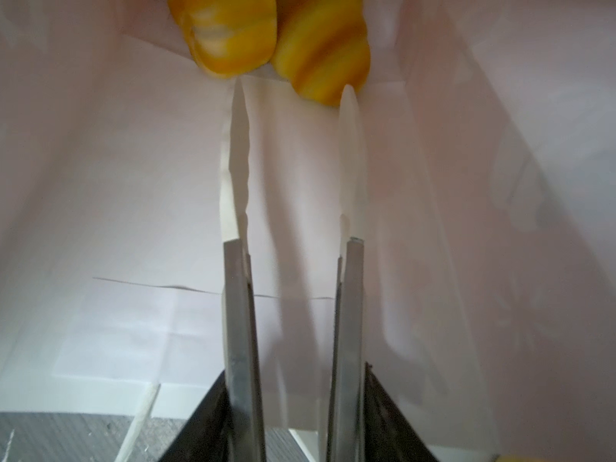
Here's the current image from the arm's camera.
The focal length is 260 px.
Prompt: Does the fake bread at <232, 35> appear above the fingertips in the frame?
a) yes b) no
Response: a)

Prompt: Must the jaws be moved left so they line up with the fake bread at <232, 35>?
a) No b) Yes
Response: b)

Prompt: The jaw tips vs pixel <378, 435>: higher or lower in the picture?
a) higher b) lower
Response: a)

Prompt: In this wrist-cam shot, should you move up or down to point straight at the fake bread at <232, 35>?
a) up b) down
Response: a)

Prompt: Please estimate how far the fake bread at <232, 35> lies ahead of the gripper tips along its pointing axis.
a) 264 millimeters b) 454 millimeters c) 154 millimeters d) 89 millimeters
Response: c)

